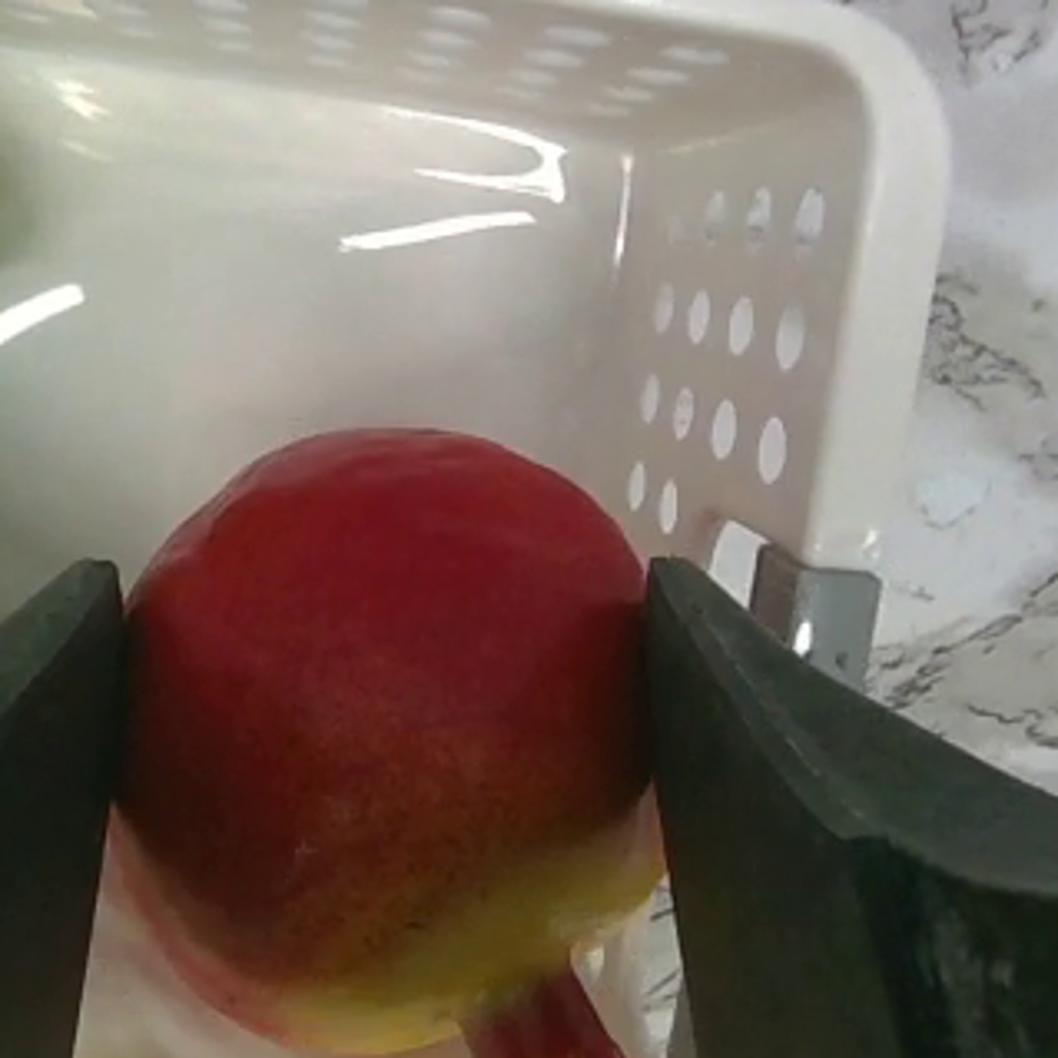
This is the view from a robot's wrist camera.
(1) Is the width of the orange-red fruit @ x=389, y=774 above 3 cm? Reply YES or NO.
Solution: YES.
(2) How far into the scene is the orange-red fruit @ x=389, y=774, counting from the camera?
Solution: I'd estimate 0.118 m.
